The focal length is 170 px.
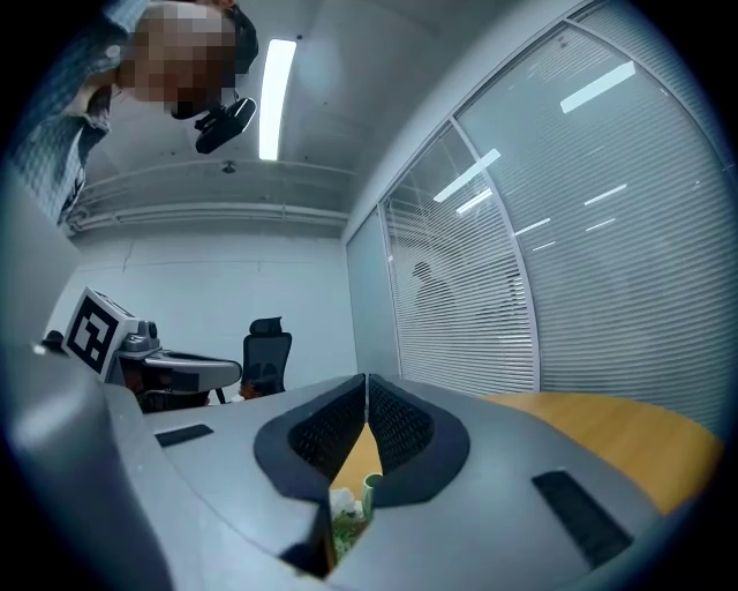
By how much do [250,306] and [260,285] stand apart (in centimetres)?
31.9

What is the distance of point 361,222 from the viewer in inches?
83.72

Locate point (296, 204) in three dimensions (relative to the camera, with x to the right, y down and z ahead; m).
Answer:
(-1.202, -1.405, 2.551)

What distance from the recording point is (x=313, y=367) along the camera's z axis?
2.255m

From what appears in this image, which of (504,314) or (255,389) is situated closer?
(504,314)

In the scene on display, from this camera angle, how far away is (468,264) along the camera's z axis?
908 millimetres

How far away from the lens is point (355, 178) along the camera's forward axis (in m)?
2.311

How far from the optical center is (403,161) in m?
1.367

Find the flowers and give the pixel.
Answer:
(344, 518)

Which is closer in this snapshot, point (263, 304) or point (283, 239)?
point (263, 304)

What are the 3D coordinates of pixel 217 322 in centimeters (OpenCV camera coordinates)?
(-206.3, 42.6, 188.2)

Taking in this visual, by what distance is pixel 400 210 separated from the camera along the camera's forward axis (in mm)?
1456

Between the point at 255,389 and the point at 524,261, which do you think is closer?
the point at 524,261

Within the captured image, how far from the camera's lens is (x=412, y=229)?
1.338 meters

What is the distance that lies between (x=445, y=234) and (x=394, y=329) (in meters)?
0.915

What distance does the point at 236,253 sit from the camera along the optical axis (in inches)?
85.67

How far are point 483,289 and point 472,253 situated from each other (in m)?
0.210

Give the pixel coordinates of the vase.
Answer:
(369, 491)

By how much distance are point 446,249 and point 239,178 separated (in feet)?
9.490
